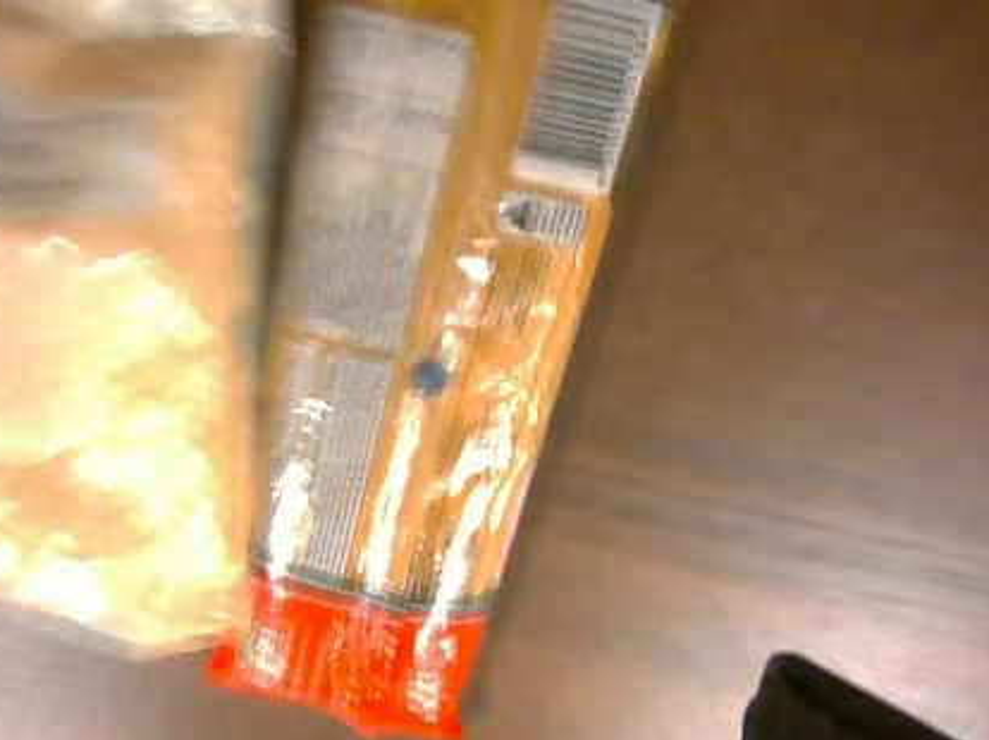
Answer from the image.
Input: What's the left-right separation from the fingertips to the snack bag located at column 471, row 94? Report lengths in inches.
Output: 0.8 to the right
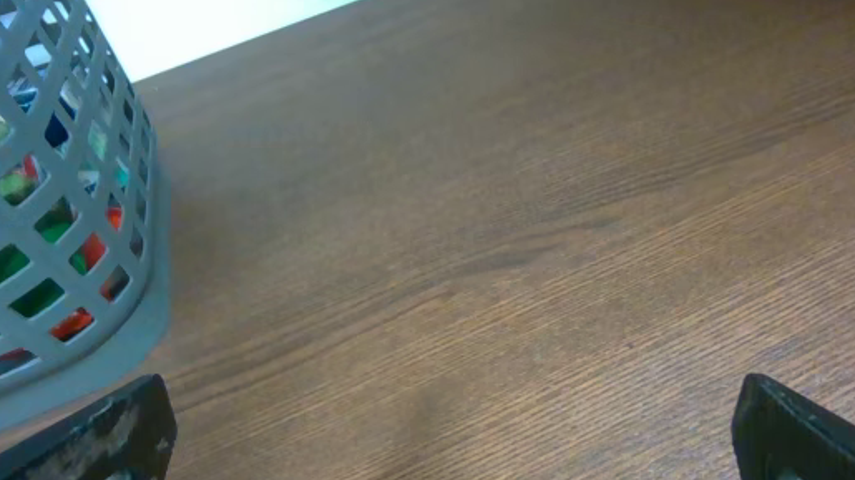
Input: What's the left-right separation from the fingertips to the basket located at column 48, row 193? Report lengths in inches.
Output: 6.8 to the left
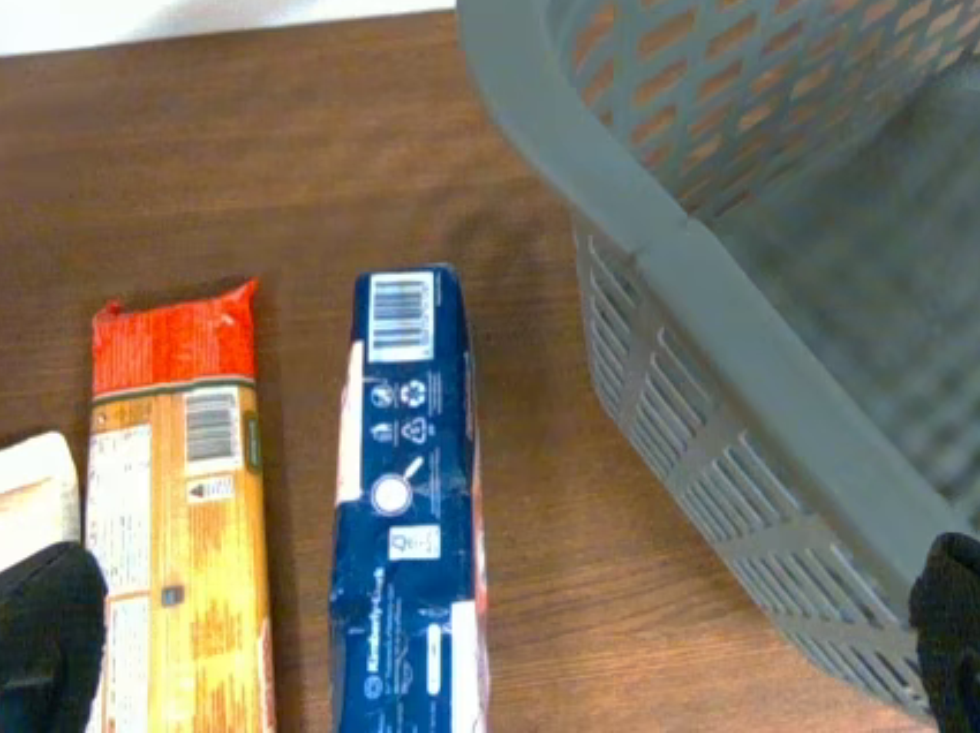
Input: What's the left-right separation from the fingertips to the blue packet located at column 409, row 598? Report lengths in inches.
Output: 2.2 to the left
